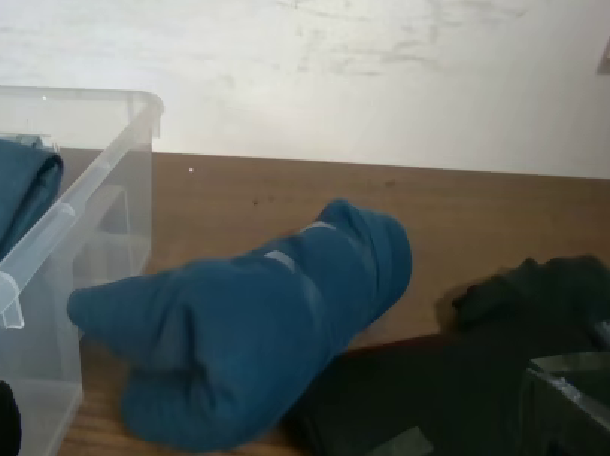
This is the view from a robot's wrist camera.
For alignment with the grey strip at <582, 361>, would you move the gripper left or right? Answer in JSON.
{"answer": "right"}
